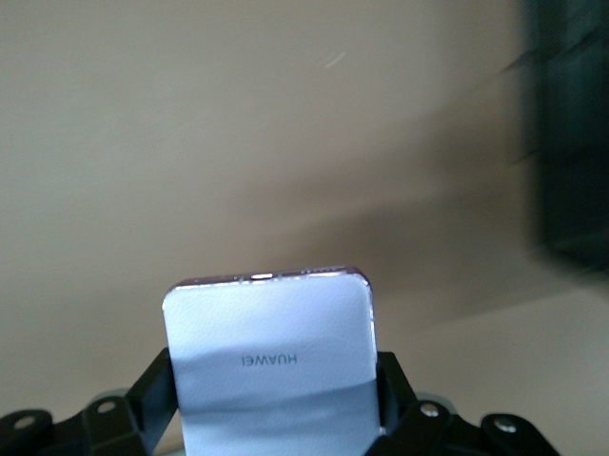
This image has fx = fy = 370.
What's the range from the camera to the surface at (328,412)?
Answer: Approx. 137 millimeters.
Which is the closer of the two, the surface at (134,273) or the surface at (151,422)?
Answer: The surface at (151,422).
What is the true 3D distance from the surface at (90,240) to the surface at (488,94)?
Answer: Approx. 398 millimeters.
